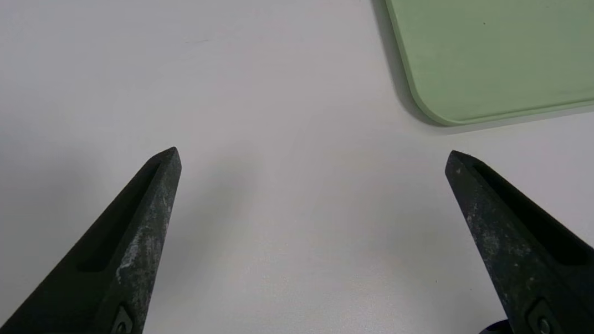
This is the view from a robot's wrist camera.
Under 2 inches from the camera, the spot at pixel x=487, y=194?
1) No
2) Yes
1)
How far away does the spot at pixel x=226, y=73 sit from the point where this was shot?
1) 3 inches
2) 5 inches
3) 2 inches
4) 10 inches
4)
Range to the spot at pixel x=74, y=75?
1) 6 inches
2) 9 inches
2)
Which one is farther, camera-wise: the spot at pixel x=20, y=109 or the spot at pixel x=95, y=309?
1) the spot at pixel x=95, y=309
2) the spot at pixel x=20, y=109
2)
Is the spot at pixel x=543, y=3 farther from the camera than the spot at pixel x=409, y=263?
1) Yes
2) No
1)
